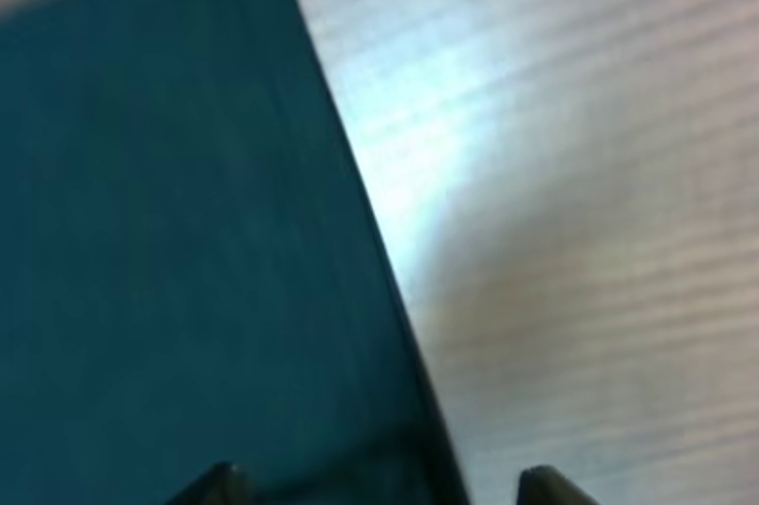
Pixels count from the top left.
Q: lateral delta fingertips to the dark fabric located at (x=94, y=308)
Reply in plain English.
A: The left-right offset of the dark fabric located at (x=94, y=308) with respect to the end effector is 11.5 cm left.
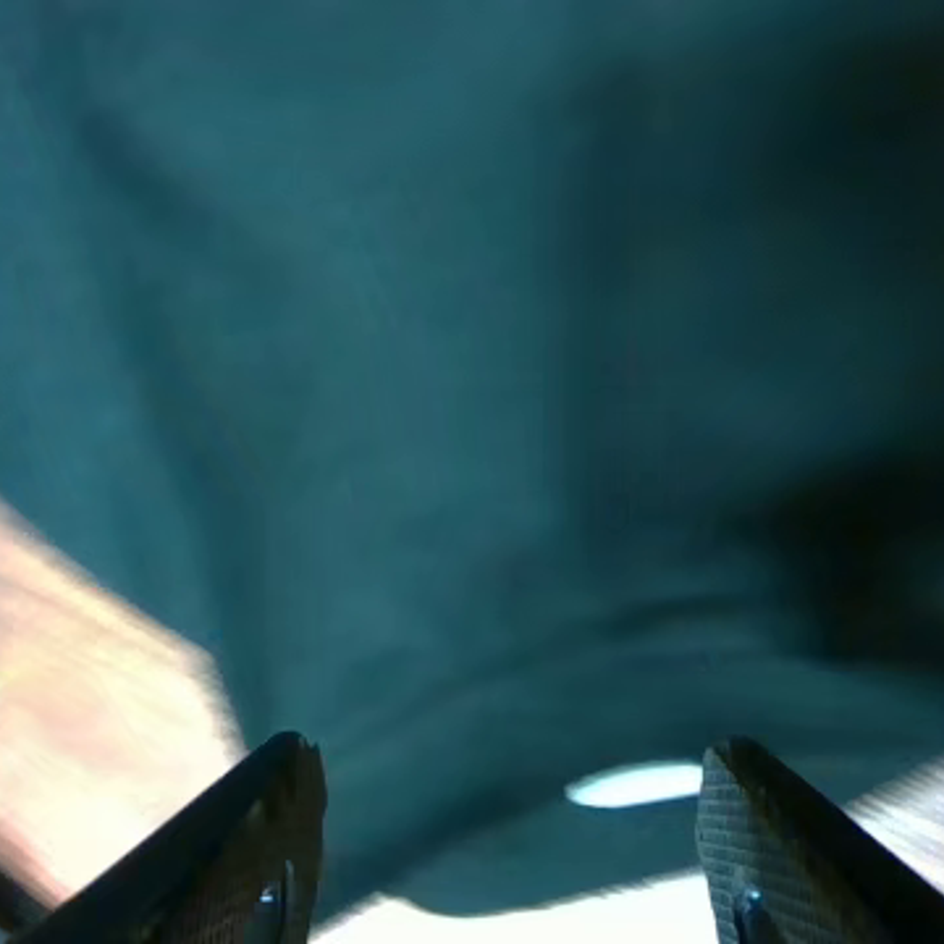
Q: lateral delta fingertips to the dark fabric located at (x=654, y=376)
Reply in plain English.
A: The left-right offset of the dark fabric located at (x=654, y=376) with respect to the end effector is 2.7 cm right.
